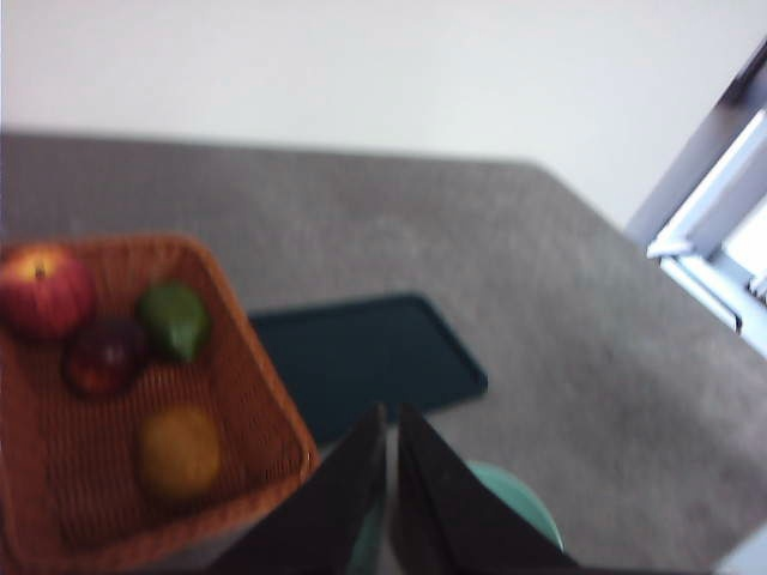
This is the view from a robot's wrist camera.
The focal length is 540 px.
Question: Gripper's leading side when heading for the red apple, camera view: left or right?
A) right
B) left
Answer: B) left

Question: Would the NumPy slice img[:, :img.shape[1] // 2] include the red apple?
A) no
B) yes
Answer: B) yes

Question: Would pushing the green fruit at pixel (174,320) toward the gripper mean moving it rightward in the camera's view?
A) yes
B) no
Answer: A) yes

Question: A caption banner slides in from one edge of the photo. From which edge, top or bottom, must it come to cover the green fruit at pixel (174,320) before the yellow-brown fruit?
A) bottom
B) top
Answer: B) top

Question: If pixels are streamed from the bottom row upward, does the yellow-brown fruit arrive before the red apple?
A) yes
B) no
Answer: A) yes

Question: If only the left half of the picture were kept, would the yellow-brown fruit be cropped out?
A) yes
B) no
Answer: B) no

